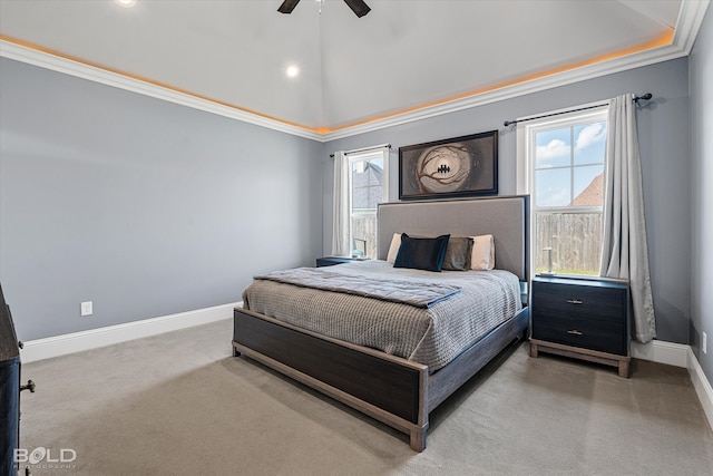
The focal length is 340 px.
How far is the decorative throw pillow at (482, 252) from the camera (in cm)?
352.1
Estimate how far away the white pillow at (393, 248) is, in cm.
414.5
